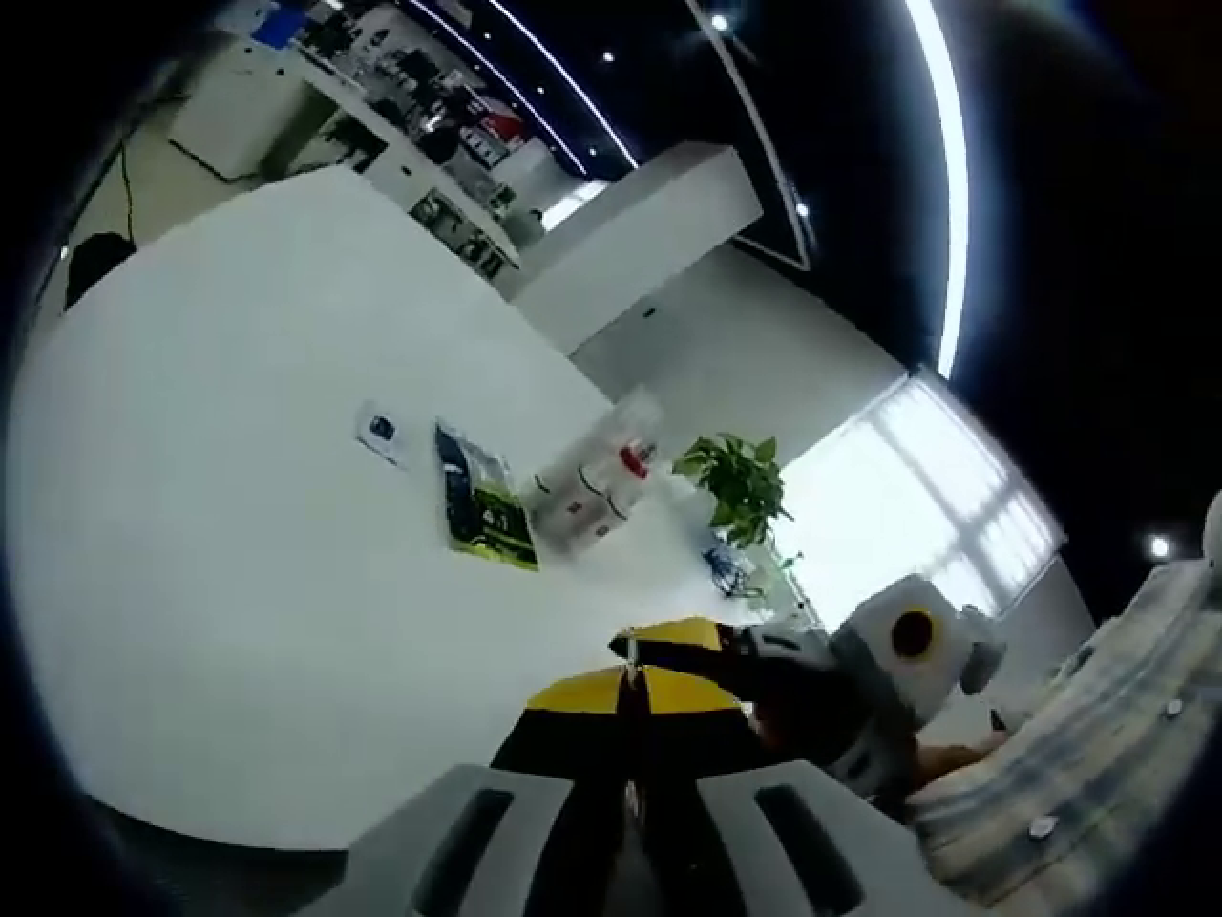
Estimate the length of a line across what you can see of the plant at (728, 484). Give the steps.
Physical span ~ 37.0 cm
Edge pixels: (721, 434), (738, 545)
Apparent span = sqrt((738 - 721)**2 + (545 - 434)**2) = 112 px
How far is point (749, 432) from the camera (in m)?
2.757
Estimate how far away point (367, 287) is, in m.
0.401
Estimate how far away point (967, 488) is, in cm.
195.8
